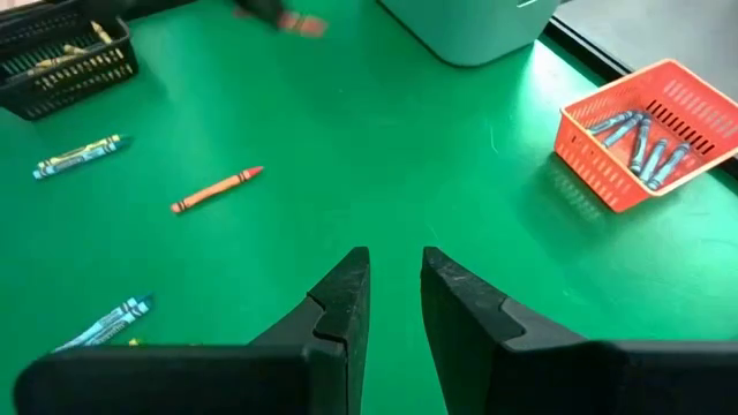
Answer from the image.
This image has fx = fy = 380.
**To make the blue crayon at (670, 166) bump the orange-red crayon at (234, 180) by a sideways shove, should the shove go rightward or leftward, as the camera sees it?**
Leftward.

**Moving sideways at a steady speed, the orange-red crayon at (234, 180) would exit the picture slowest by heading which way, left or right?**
Right.

